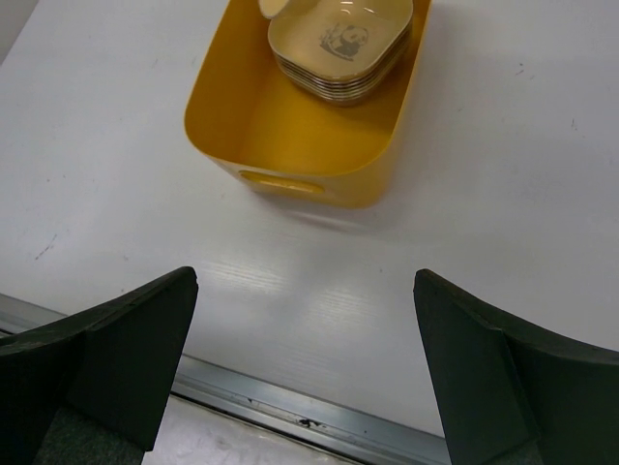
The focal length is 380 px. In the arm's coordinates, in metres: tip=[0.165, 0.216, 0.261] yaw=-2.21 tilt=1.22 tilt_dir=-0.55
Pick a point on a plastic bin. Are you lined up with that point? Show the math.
Plastic bin: at (286, 142)
Spot straight below the gripper: (375, 331)
Offset right in the image: about -0.097 m
Offset up in the image: about 0.224 m
Image right, in the arm's axes = (cos(yaw), sin(yaw)) = (cos(-2.21), sin(-2.21)) = (-0.597, -0.803)
Image up, in the arm's axes = (-sin(yaw), cos(yaw)) = (0.803, -0.597)
Move = offset right * image right + offset up * image up = -0.097 * (-0.597, -0.803) + 0.224 * (0.803, -0.597) = (0.238, -0.056) m
New position = tip + move = (0.165, 0.216) + (0.238, -0.056) = (0.403, 0.160) m
Length of the move = sqrt(0.238^2 + (-0.056)^2) = 0.244 m
Lined up (within 0.02 m)? 0.244 >= 0.02, so no
